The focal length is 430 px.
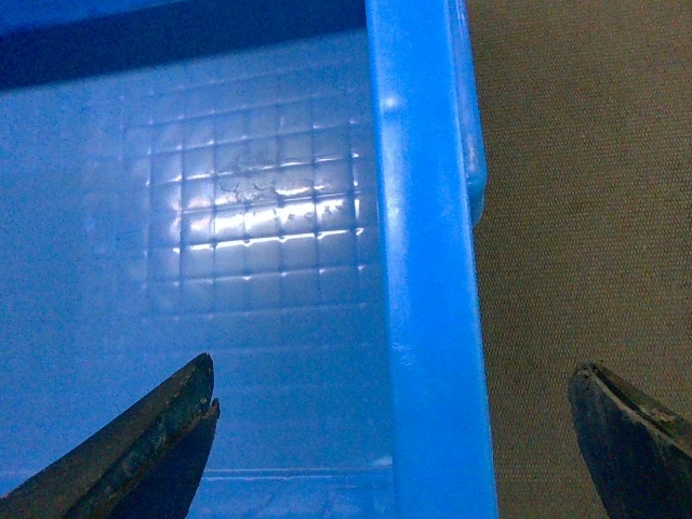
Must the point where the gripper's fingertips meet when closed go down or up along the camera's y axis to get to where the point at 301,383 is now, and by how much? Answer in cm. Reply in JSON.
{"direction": "down", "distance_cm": 4.0}

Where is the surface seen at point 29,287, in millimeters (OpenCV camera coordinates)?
(-207, 13, 275)

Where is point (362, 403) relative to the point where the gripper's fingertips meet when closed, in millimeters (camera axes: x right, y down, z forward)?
(-4, 49, 127)

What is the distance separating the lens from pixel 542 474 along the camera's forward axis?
0.710 ft

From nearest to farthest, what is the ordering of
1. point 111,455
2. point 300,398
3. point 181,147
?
point 111,455
point 300,398
point 181,147

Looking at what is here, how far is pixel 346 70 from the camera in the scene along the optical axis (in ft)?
0.861

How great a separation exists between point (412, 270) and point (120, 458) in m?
0.055

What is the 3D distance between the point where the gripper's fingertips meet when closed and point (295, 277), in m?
0.150

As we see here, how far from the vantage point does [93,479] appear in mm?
63

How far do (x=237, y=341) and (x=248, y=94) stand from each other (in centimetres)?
15.3

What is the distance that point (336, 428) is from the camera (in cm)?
22.9

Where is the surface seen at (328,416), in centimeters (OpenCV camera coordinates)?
(-1.4, 8.0, 23.0)

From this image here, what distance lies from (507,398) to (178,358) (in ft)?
0.602

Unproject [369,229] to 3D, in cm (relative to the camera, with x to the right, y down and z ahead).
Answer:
(0.9, -2.1, 24.0)

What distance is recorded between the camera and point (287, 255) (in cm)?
24.7

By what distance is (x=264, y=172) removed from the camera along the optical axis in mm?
259

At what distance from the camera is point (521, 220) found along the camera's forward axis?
243mm

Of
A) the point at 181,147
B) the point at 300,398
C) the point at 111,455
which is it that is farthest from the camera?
the point at 181,147

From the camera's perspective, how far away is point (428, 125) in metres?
0.076

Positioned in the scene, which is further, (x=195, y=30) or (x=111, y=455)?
(x=195, y=30)

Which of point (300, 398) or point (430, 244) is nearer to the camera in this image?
point (430, 244)

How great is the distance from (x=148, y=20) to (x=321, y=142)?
0.516ft

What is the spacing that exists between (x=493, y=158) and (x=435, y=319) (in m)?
0.206

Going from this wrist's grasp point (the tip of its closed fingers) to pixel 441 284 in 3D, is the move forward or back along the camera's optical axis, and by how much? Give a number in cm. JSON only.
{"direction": "back", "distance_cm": 2.8}

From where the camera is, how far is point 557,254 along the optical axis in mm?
236

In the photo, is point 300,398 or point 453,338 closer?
point 453,338

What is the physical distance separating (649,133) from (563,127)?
0.045 m
